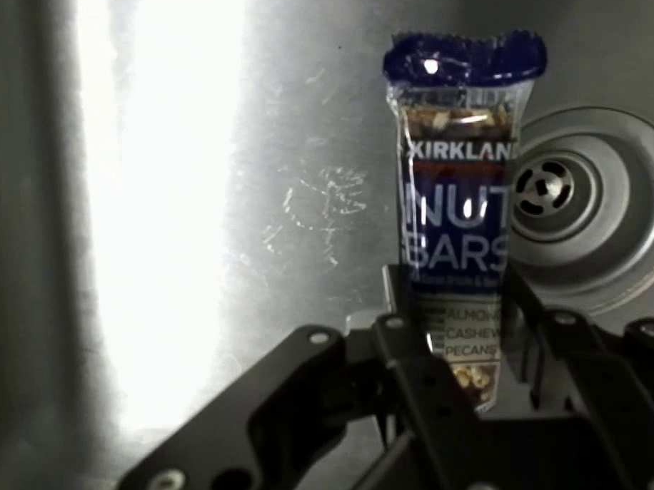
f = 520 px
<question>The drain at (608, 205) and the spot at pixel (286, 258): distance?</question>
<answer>17.7 cm</answer>
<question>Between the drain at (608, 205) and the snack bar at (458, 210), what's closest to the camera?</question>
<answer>The snack bar is closest.</answer>
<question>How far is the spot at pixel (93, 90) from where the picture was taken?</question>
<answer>About 24.4 cm.</answer>
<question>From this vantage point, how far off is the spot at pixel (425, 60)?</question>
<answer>It's roughly 13.4 cm from the lens.</answer>
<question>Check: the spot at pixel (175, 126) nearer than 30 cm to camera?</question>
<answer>Yep.</answer>
